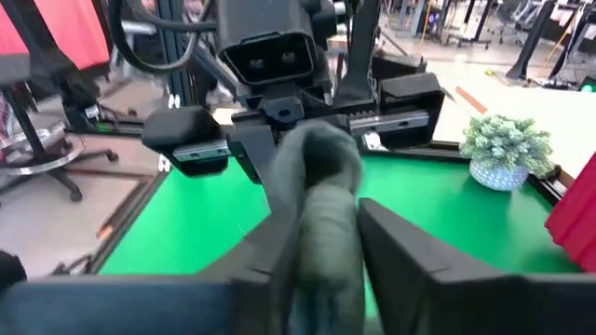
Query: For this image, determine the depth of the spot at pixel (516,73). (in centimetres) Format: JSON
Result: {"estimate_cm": 415.9}
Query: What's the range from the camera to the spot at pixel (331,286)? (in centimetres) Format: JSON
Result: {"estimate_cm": 9.0}
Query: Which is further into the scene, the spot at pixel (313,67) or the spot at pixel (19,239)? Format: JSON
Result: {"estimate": "spot at pixel (19,239)"}
